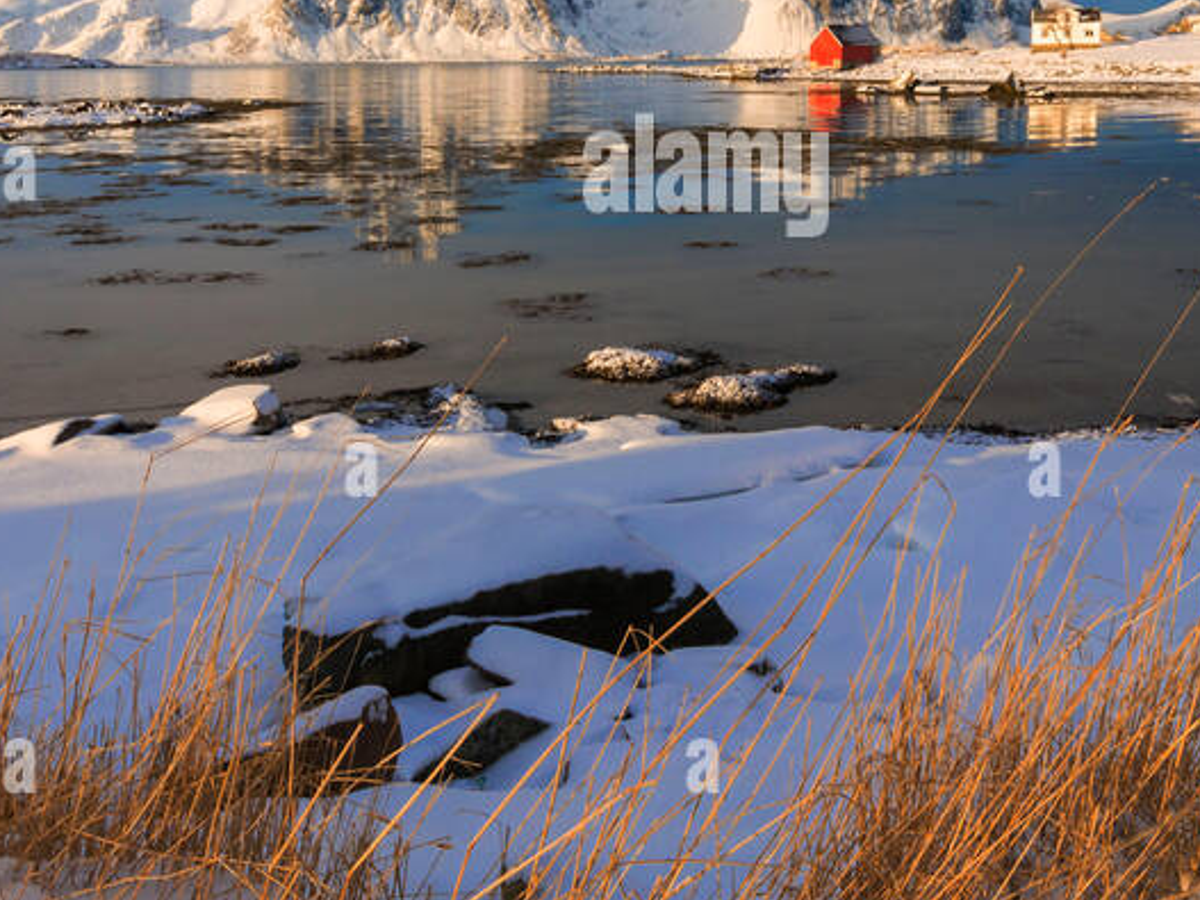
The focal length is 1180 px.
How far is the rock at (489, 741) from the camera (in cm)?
332.4
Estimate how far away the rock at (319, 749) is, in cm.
302.7
